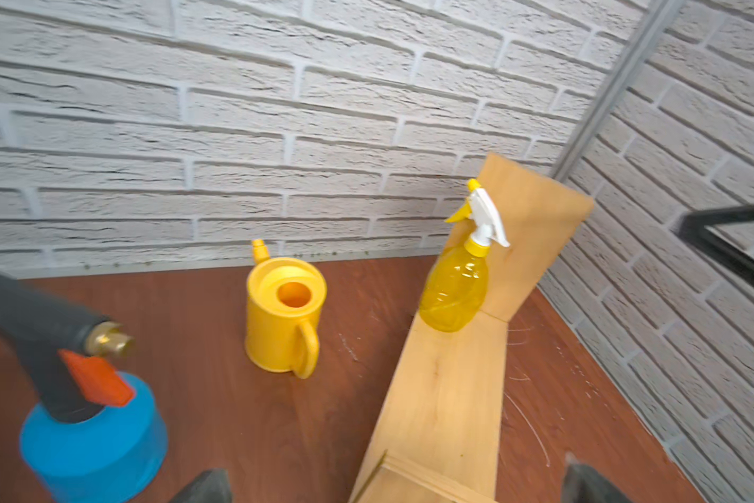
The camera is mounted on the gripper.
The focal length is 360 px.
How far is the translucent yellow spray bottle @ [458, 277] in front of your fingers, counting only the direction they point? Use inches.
14.8 in

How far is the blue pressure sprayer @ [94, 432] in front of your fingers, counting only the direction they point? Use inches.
5.7 in

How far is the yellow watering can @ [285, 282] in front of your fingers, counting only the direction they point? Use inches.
13.2 in

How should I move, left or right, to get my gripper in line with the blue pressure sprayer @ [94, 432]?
left

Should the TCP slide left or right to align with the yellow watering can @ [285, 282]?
left

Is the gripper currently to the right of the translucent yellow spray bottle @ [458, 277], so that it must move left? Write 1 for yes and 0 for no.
0

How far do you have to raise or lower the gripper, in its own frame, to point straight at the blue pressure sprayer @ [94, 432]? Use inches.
5.9 in down

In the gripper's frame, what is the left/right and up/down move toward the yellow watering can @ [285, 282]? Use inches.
5.6 in to the left and 4.7 in down

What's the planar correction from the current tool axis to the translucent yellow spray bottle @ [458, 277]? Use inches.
3.2 in to the right and 5.3 in down

